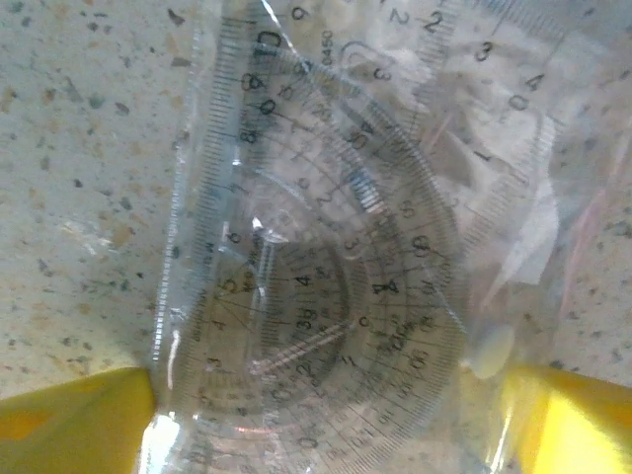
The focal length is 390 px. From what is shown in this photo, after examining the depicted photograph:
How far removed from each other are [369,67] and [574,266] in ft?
0.214

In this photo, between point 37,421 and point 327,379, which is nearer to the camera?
point 37,421

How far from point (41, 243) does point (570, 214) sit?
0.116m

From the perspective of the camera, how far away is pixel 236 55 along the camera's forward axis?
0.073 metres

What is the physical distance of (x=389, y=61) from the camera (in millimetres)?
75

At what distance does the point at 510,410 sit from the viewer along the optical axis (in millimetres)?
92

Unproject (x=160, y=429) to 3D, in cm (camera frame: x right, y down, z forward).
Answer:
(-4.0, 4.8, 9.7)

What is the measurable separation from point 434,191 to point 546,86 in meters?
0.030

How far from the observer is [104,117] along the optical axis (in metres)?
0.075

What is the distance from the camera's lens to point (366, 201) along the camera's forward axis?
8.3cm

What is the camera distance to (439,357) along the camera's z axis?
9.5 centimetres

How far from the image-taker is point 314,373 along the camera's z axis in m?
0.095

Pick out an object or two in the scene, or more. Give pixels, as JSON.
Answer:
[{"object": "clear pouch", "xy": [326, 247]}]

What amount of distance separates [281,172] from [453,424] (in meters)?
0.079

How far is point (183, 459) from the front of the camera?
100mm

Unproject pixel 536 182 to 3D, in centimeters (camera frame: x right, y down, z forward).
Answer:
(4.8, -1.3, 8.3)

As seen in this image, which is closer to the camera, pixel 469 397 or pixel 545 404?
pixel 545 404
